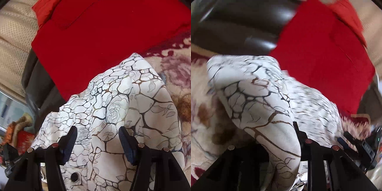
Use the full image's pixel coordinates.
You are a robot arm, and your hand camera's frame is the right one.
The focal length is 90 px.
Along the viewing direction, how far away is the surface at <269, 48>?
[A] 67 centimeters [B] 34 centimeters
B
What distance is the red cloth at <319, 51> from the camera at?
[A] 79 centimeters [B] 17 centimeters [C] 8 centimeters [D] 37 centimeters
D
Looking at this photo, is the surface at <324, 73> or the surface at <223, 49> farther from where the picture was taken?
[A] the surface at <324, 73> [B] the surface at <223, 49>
A
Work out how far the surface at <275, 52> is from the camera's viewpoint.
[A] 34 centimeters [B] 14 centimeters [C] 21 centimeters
A
